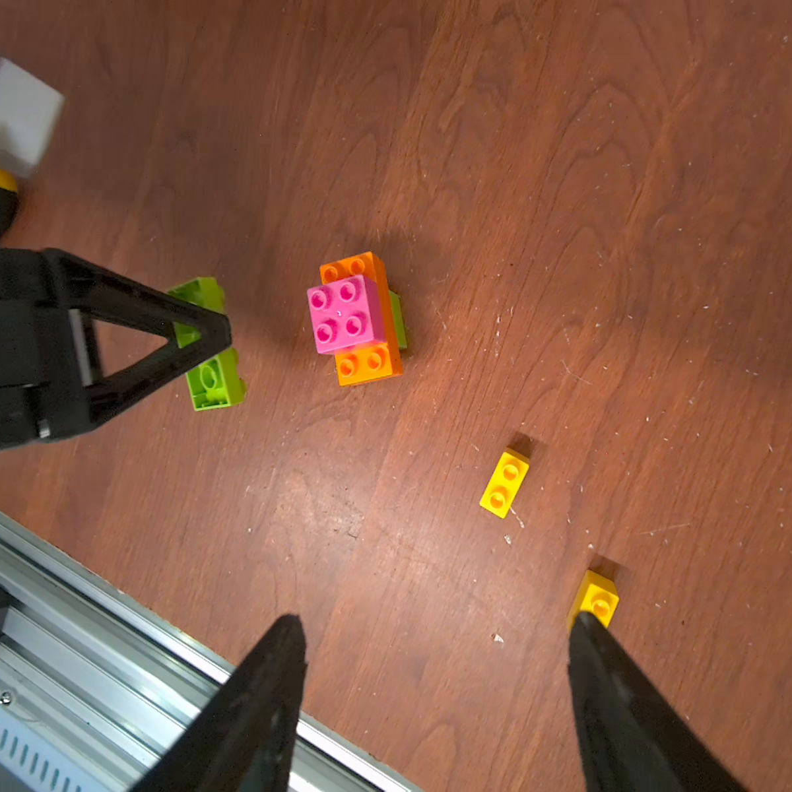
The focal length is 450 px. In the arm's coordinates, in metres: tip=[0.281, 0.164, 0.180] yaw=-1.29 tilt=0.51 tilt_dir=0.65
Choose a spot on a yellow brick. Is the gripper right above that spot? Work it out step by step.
Yellow brick: pixel (511, 471)
Going straight down, the gripper lands at: (496, 491)
Offset right in the picture ≈ 0.007 m
Offset up in the picture ≈ 0.010 m
Picture right, in the arm's axes = (cos(yaw), sin(yaw)) = (cos(-1.29), sin(-1.29)) = (0.277, -0.961)
Picture up, in the arm's axes = (-sin(yaw), cos(yaw)) = (0.961, 0.277)
Move = offset right × picture right + offset up × picture up = 0.007 × (0.277, -0.961) + 0.010 × (0.961, 0.277) = (0.012, -0.004) m
New position = tip + move = (0.281, 0.164) + (0.012, -0.004) = (0.293, 0.160) m
Distance to move = √(0.012² + (-0.004)²) = 0.013 m
Lined up (within 0.02 m)? 0.013 < 0.02, so yes
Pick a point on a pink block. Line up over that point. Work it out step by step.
Pink block: pixel (344, 303)
Going straight down, the gripper lands at: (496, 491)
Offset right in the picture ≈ -0.074 m
Offset up in the picture ≈ 0.091 m
Picture right, in the arm's axes = (cos(yaw), sin(yaw)) = (cos(-1.29), sin(-1.29)) = (0.277, -0.961)
Picture up, in the arm's axes = (-sin(yaw), cos(yaw)) = (0.961, 0.277)
Move = offset right × picture right + offset up × picture up = -0.074 × (0.277, -0.961) + 0.091 × (0.961, 0.277) = (0.067, 0.096) m
New position = tip + move = (0.281, 0.164) + (0.067, 0.096) = (0.348, 0.260) m
Distance to move = √(0.067² + 0.096²) = 0.117 m
Lined up to begin with (within 0.02 m)? 0.117 ≥ 0.02, so no
